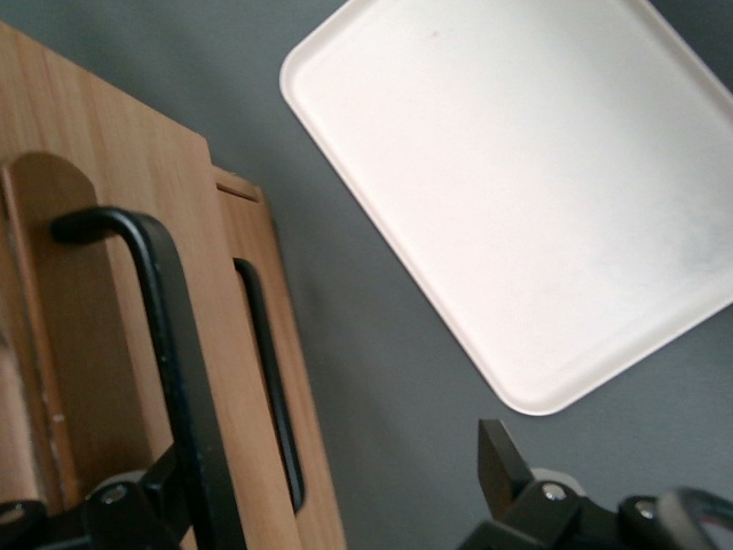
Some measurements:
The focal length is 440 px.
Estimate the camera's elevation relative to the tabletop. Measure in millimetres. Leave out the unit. 381
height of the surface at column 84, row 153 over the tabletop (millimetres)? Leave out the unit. 241
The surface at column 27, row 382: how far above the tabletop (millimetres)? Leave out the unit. 281
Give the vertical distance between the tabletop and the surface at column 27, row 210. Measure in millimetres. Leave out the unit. 272
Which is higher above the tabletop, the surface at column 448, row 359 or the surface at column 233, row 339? surface at column 233, row 339
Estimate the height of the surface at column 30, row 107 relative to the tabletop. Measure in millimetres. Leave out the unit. 259
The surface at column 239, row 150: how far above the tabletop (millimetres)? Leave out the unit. 0
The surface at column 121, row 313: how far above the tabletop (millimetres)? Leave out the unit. 244
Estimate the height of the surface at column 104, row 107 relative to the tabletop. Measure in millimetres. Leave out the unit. 223
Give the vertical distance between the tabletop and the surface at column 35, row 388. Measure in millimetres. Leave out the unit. 279
